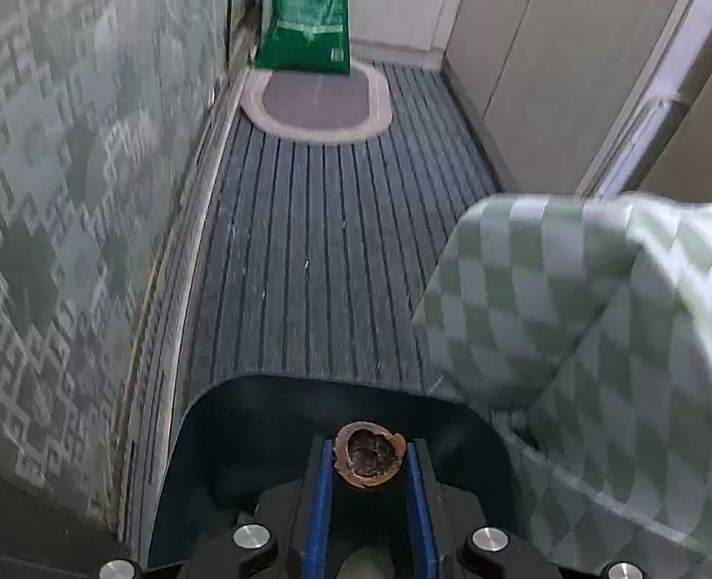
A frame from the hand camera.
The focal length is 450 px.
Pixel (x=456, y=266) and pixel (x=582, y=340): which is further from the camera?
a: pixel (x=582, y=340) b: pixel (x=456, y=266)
b

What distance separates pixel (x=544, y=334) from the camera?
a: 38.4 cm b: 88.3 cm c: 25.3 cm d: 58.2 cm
c

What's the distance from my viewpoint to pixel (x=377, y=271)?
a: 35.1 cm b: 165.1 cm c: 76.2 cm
c

